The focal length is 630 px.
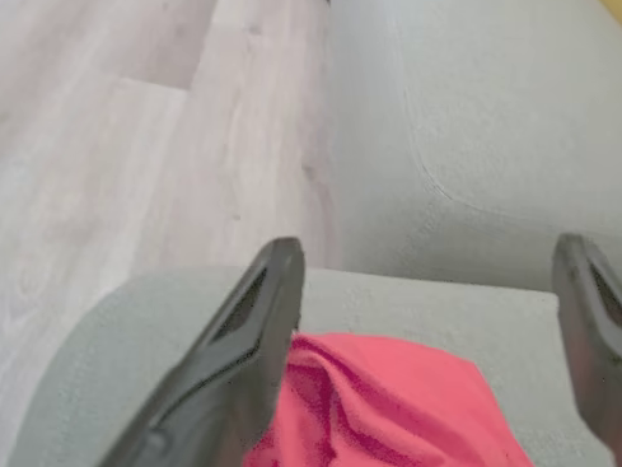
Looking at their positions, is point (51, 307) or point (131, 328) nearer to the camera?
point (131, 328)

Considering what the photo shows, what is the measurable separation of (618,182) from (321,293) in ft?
1.40

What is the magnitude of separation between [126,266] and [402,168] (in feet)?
1.42

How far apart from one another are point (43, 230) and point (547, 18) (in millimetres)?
869

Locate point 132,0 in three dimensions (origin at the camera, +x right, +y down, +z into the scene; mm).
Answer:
(-400, -528, 1474)

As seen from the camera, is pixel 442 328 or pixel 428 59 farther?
pixel 428 59

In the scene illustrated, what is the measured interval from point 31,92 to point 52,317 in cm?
48.9

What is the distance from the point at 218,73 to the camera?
1341 mm

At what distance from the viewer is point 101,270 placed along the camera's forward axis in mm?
932

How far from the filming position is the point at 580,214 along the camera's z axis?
665mm

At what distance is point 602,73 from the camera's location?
932mm

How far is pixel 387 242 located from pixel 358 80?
0.35 m

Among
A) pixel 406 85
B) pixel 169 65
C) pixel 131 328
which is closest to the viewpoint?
pixel 131 328

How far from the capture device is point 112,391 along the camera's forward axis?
16.87 inches

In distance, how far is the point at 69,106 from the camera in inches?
45.68

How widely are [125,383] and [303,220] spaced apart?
66.0 centimetres

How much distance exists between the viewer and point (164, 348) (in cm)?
44.8

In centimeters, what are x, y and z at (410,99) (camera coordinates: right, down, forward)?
(12.5, -16.7, 78.7)

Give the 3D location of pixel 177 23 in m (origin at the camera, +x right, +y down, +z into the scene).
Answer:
(-0.295, -0.468, 1.444)

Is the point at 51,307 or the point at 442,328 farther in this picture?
the point at 51,307

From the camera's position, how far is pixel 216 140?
1.18 m

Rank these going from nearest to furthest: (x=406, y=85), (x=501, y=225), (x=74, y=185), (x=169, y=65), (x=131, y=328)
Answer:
(x=131, y=328) < (x=501, y=225) < (x=406, y=85) < (x=74, y=185) < (x=169, y=65)

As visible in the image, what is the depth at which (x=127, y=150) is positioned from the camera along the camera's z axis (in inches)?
43.83
